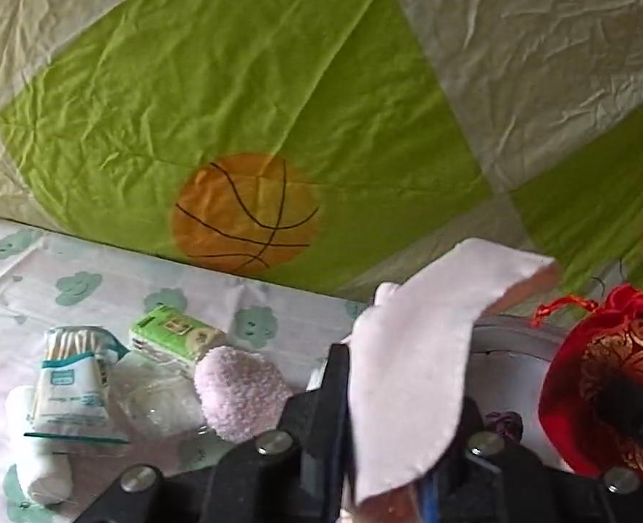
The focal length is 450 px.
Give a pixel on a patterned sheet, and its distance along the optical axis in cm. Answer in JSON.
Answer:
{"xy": [284, 42], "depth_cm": 35.1}

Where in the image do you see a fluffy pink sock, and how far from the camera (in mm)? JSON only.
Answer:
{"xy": [241, 390], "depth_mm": 284}

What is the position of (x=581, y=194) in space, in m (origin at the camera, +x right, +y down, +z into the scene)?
(0.305, -0.079, 0.456)

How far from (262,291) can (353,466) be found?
1.314ft

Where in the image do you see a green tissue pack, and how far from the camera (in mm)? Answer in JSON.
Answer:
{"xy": [175, 332], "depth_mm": 342}

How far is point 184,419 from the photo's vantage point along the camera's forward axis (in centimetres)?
27.4

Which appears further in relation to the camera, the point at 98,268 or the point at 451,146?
the point at 98,268

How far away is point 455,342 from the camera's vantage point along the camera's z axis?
0.308ft

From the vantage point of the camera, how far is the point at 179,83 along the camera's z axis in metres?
0.363

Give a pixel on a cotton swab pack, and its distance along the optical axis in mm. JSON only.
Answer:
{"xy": [74, 376], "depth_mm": 252}

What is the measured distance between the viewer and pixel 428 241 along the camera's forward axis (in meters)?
0.469

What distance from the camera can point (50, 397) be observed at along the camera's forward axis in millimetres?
230

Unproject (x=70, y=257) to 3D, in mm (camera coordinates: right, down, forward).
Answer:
(-282, -3, 440)

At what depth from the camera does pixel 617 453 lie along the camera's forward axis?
0.473 feet

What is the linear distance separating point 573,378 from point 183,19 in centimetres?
39.1

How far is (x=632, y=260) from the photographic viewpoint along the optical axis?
19.00 inches

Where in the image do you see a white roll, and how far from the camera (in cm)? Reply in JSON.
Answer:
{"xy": [38, 448], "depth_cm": 20.3}

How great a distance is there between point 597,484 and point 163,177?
0.419 metres

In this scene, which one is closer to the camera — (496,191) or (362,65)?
(362,65)

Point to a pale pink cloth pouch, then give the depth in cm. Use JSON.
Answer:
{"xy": [429, 354], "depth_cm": 9.2}

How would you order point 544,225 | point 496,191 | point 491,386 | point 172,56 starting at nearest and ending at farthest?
point 172,56
point 491,386
point 496,191
point 544,225

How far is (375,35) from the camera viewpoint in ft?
1.150

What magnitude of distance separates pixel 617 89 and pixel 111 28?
1.698 feet
